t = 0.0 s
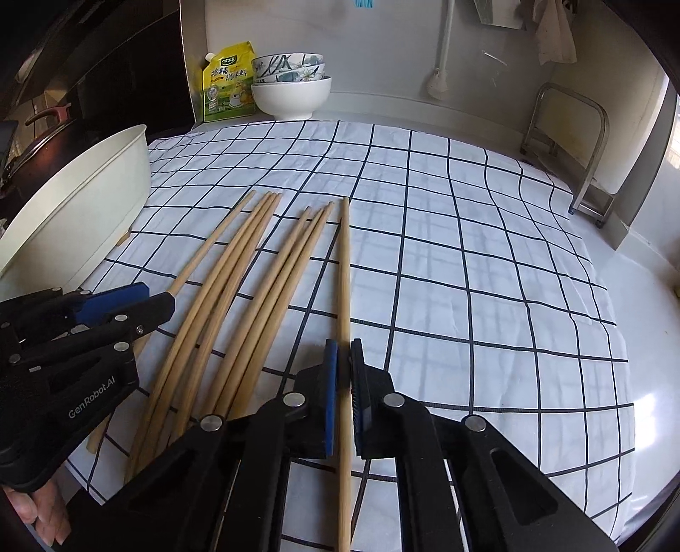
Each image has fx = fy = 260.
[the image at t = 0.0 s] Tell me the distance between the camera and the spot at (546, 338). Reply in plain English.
It's about 0.132 m away.
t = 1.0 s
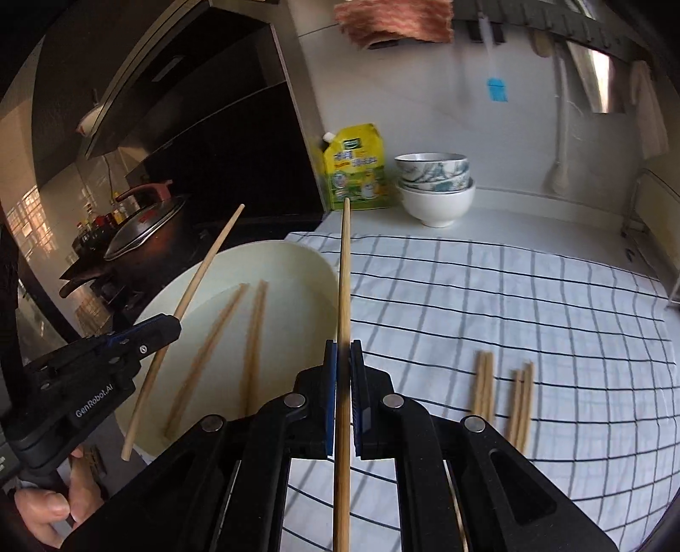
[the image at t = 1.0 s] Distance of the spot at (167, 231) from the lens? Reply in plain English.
Around 0.350 m.
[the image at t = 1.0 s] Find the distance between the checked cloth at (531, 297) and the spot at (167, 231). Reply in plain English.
Just about 0.538 m.
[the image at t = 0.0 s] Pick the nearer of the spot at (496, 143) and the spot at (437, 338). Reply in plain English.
The spot at (437, 338) is closer.
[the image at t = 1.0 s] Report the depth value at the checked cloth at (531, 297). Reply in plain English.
It's roughly 0.266 m from the lens.
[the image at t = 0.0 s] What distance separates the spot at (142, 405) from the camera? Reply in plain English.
0.101 m.
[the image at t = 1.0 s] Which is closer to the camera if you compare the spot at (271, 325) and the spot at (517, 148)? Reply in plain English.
The spot at (271, 325) is closer.
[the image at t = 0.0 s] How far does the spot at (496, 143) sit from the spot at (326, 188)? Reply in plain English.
Just about 0.395 m.
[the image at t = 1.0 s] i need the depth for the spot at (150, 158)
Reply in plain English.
Approximately 0.600 m.
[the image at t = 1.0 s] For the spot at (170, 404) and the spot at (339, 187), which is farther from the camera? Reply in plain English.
The spot at (339, 187) is the farther one.
